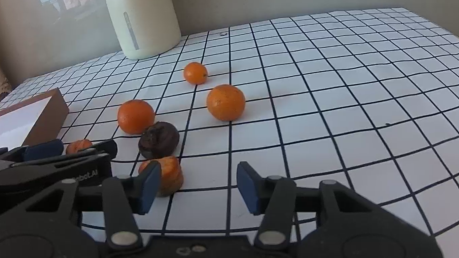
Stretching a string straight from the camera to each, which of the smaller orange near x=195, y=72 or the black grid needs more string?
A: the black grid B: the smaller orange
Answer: B
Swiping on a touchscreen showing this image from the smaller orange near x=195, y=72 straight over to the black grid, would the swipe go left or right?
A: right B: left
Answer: A
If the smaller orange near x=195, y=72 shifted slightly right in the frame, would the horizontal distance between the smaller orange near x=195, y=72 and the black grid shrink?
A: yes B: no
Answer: A
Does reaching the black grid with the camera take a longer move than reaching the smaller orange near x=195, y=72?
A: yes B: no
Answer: B
